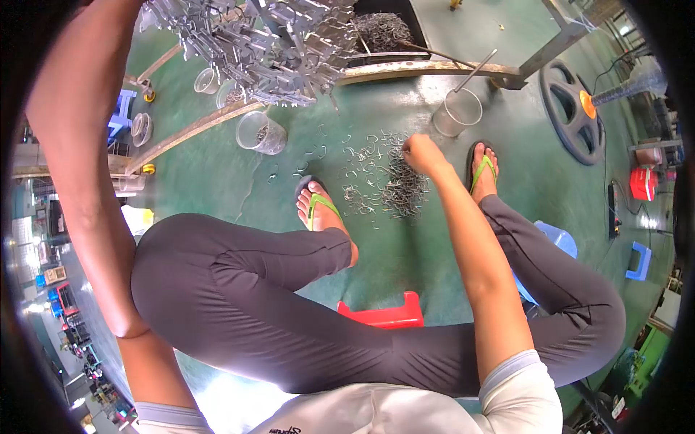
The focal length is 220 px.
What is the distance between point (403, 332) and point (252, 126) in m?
0.684

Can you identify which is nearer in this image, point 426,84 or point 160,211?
point 426,84

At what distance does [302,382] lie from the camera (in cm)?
26.2

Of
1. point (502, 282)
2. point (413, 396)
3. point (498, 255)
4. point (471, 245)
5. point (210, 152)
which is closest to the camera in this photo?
point (413, 396)

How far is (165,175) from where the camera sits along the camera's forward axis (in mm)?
698

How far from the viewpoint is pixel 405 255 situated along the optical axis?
0.624 m

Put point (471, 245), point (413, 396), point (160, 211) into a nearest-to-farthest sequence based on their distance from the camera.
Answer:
point (413, 396) → point (471, 245) → point (160, 211)

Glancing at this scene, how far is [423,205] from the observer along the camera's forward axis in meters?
0.607

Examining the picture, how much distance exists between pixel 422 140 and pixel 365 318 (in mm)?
454

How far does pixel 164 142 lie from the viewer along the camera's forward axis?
0.511 meters

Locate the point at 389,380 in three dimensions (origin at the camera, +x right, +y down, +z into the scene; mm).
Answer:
(68, 293, 309)

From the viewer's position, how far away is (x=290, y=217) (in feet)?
2.092

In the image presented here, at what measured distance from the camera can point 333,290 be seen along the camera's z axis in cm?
65.3

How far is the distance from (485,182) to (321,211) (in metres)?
0.440

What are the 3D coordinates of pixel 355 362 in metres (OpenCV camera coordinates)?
(0.008, 0.245, 0.312)

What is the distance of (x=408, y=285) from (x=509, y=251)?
1.102ft

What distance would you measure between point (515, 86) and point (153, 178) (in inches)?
56.55

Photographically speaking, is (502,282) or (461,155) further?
(461,155)

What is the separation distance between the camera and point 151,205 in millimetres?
733

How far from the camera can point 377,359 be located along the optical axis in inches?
12.90

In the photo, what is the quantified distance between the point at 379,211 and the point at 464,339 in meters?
0.403

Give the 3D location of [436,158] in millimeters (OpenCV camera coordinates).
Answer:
(176, -116, 424)

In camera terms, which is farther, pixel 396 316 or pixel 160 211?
pixel 160 211
